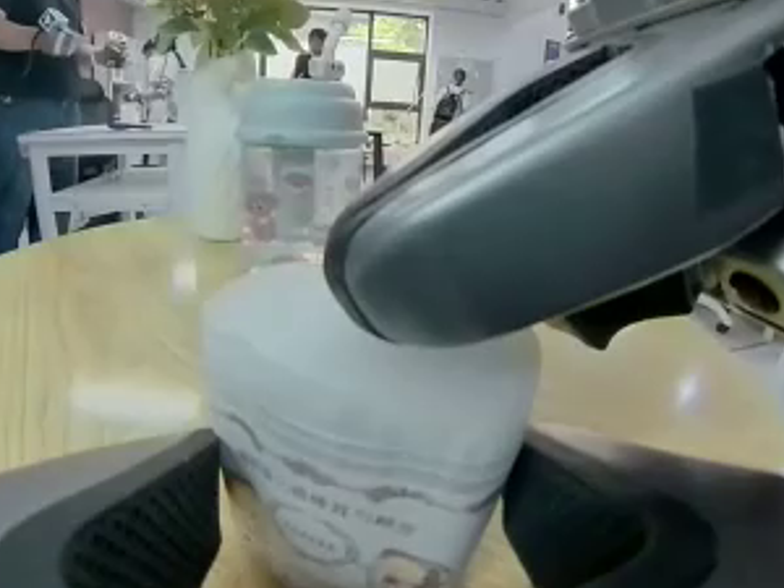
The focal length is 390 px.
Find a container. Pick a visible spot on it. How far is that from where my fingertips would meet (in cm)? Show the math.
Where the fingertips would meet: at (391, 422), depth ~ 11.0 cm
Container: at (299, 129), depth ~ 25.3 cm
Ahead = object depth - fingertip depth = 25.3 - 11.0 = 14.3 cm
Right of the fingertips ~ -5.2 cm
Down from the fingertips ~ -12.9 cm
Total distance = sqrt(ahead**2 + right**2 + down**2) = sqrt(14.3**2 + (-5.2)**2 + (-12.9)**2) = 19.9 cm
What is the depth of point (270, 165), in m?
0.26
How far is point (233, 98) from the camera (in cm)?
33.6
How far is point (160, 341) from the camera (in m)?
0.20
